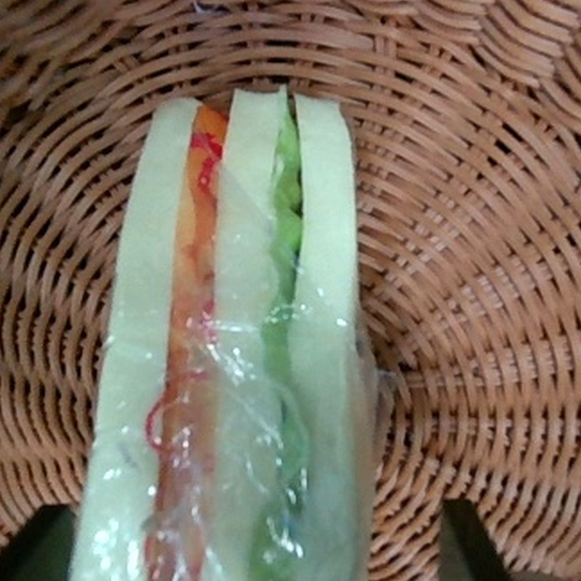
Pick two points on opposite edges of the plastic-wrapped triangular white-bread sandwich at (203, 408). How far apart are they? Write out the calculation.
Actual size ≈ 5.1 cm
Opposite edges: (98, 400), (371, 423)
Apparent size = √((371 - 98)² + (423 - 400)²) = 274 px
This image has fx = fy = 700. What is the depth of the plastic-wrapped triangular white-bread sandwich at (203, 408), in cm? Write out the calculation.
Distance from the camera = focal length × actual size / apparent size = 700 × 5.1 / 274 = 13.0 cm
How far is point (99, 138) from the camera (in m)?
0.189
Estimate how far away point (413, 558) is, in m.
0.214
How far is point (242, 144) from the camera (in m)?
0.155
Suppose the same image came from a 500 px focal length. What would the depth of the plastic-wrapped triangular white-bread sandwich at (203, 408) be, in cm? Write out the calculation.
Distance from the camera = focal length × actual size / apparent size = 500 × 5.1 / 274 = 9.3 cm
